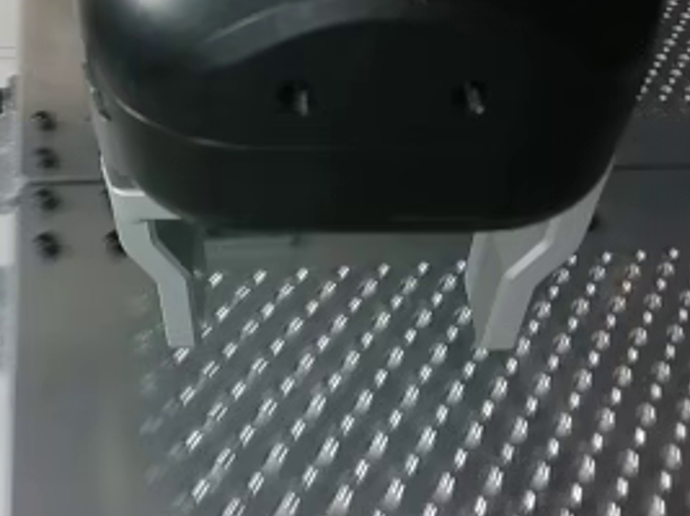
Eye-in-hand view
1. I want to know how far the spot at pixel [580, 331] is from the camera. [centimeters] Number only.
36.7
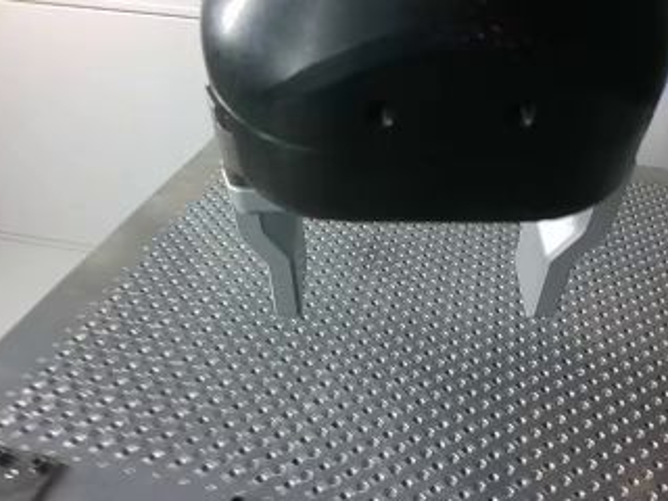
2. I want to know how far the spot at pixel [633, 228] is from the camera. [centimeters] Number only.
75.0
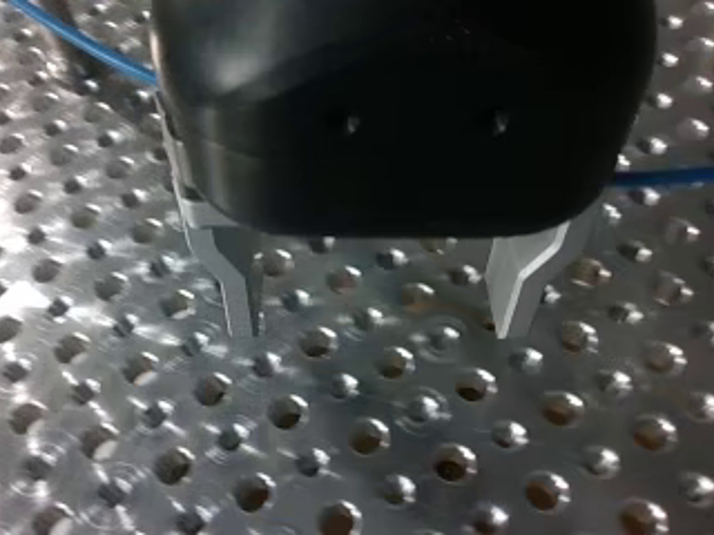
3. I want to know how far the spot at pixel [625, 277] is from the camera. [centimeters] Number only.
17.9
